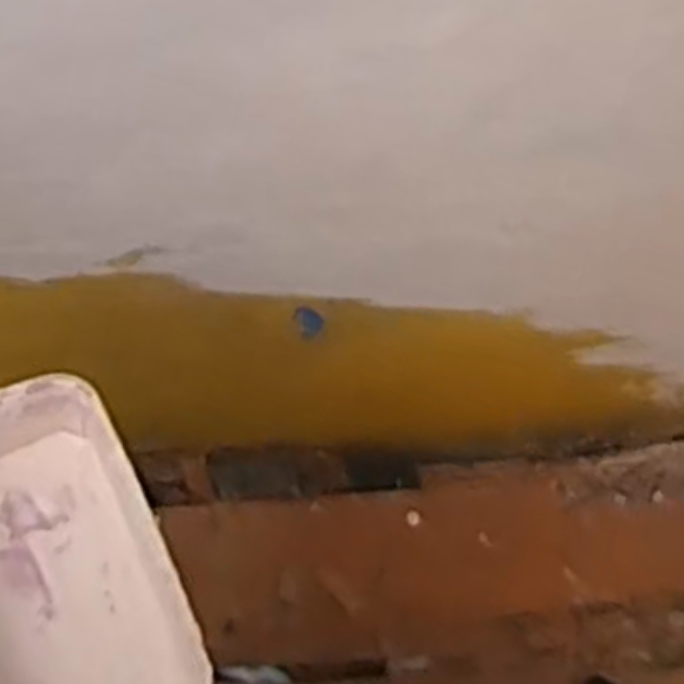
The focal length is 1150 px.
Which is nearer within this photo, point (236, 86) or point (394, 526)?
point (236, 86)

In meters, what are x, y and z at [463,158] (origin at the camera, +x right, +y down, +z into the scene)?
(0.079, -0.121, 0.750)

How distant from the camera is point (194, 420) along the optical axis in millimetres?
1440

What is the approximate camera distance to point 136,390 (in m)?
1.39

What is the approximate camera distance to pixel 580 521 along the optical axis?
156.9 centimetres

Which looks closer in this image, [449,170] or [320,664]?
[449,170]

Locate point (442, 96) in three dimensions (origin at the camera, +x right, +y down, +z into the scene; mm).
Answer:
(59, -143, 661)

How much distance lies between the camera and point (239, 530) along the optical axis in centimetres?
148.1

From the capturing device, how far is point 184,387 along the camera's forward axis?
4.618 feet

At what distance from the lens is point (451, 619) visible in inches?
59.80

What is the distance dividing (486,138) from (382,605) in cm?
88.2

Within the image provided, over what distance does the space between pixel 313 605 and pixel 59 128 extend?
3.113 feet

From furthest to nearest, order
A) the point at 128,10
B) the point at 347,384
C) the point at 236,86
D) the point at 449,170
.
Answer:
the point at 347,384, the point at 449,170, the point at 236,86, the point at 128,10

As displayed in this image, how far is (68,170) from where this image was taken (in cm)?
70.4

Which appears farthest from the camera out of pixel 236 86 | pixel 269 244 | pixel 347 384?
pixel 347 384

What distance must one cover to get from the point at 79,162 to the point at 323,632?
91.5cm

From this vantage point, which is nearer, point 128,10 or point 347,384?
point 128,10

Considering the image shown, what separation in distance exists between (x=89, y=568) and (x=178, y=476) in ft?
2.72

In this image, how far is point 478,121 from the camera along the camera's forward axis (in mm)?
700

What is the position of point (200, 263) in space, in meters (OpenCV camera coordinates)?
(-0.108, -0.061, 0.879)

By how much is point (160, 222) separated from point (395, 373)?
697mm

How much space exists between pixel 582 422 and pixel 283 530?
394 mm

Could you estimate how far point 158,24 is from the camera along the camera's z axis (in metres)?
0.55
